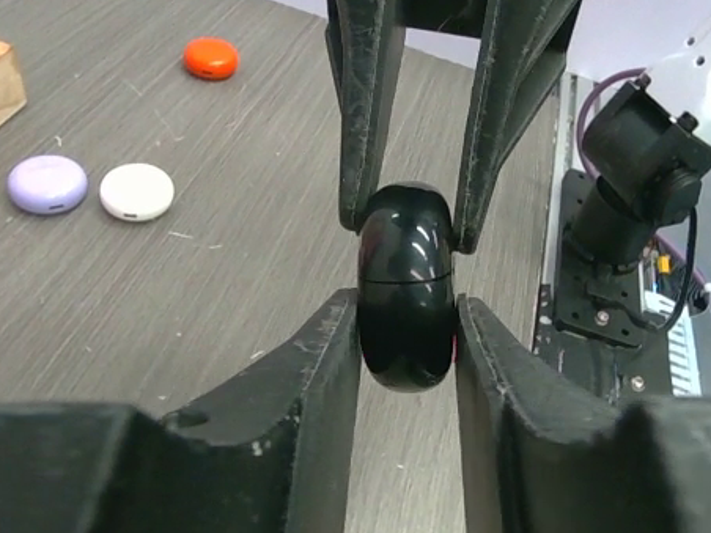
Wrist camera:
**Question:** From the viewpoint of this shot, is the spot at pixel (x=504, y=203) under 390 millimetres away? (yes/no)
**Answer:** no

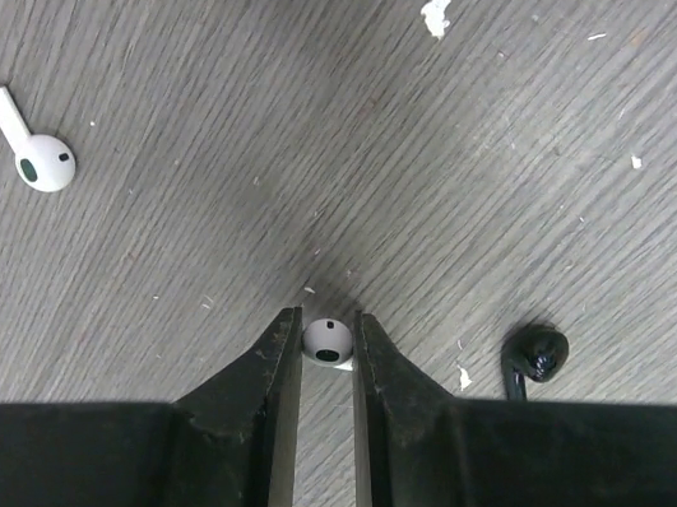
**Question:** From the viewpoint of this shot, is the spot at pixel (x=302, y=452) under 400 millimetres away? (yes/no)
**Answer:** yes

